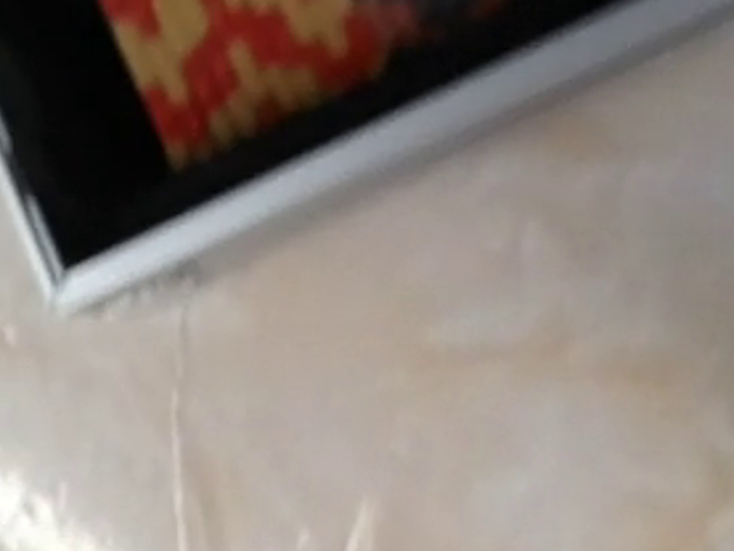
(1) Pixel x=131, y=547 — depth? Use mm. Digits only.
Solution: 236
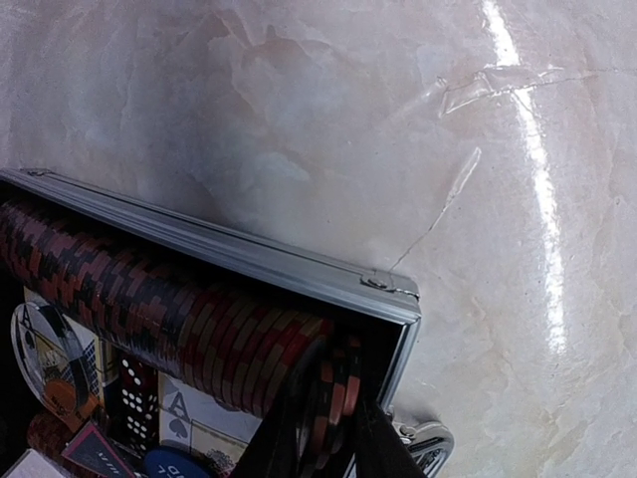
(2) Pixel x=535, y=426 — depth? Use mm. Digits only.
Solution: 120
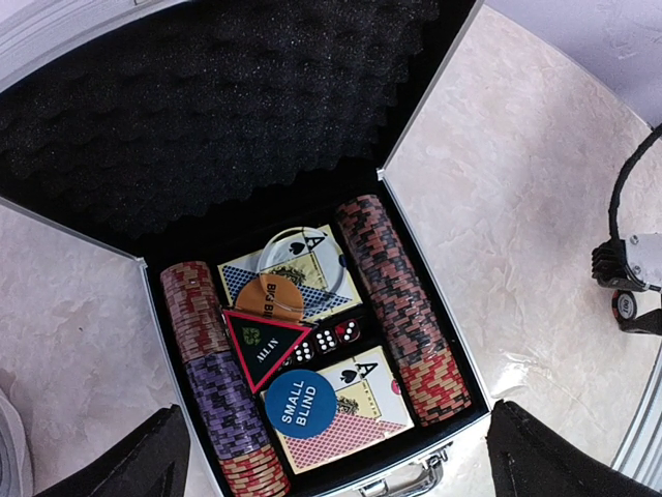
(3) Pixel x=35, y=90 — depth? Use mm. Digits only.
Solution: 83
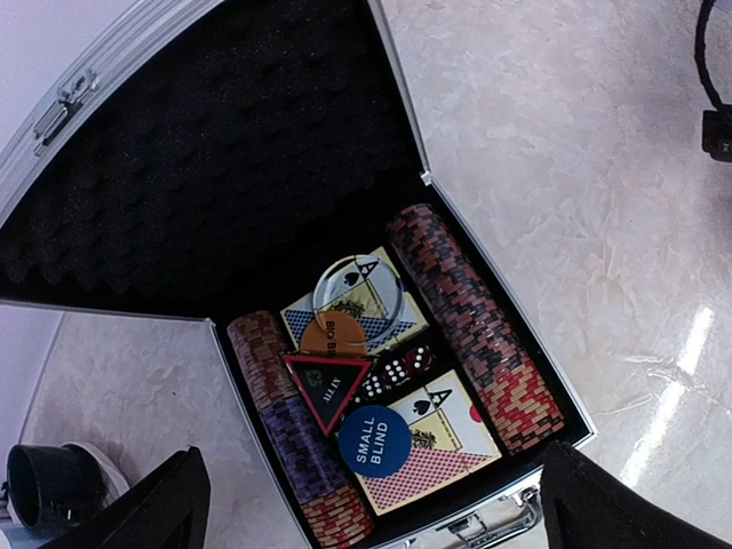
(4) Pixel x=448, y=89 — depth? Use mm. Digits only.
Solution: 332
